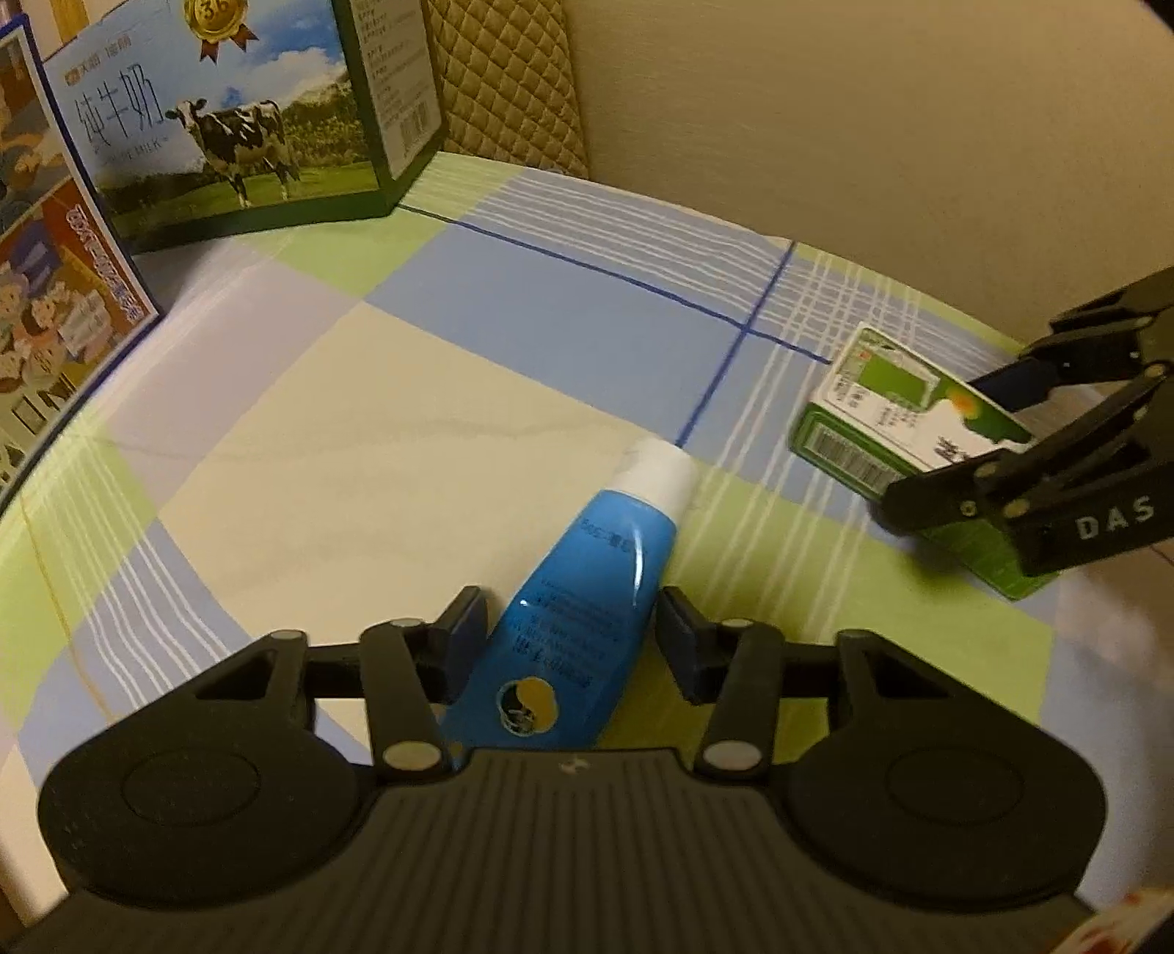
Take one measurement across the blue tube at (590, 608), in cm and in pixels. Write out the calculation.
Actual span ≈ 3.6 cm
Edges: (530, 574), (642, 638)
Span in the image = √((642 − 530)² + (638 − 574)²) = 129 px
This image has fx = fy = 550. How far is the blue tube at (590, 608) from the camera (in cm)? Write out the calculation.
Distance = focal length × actual span ÷ span in the image = 550 × 3.6 ÷ 129 = 15.3 cm
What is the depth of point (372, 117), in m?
0.247
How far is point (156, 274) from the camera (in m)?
0.294
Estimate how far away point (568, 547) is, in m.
0.155
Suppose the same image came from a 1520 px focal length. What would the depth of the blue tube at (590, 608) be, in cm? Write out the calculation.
Distance = focal length × actual span ÷ span in the image = 1520 × 3.6 ÷ 129 = 42.4 cm
